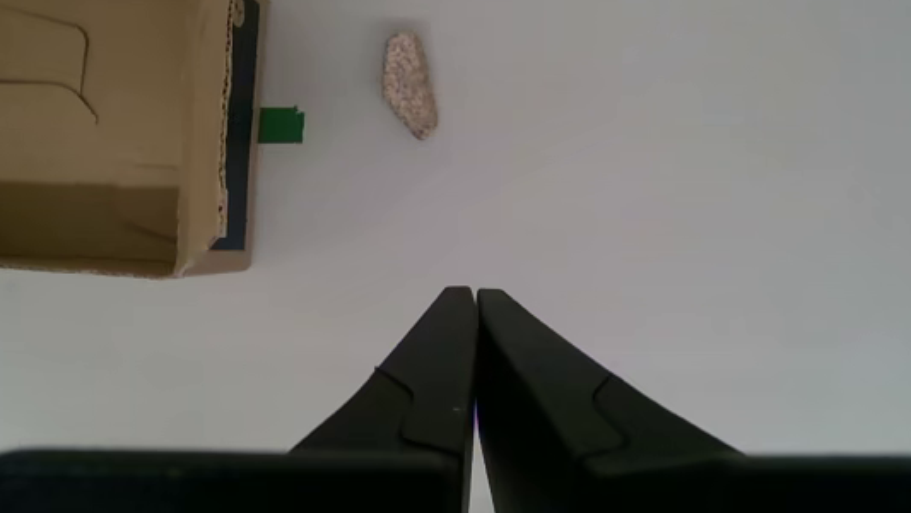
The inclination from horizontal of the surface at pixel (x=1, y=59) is 2 degrees.
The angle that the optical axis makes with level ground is 86 degrees.
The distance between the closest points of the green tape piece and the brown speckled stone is 2.5 in.
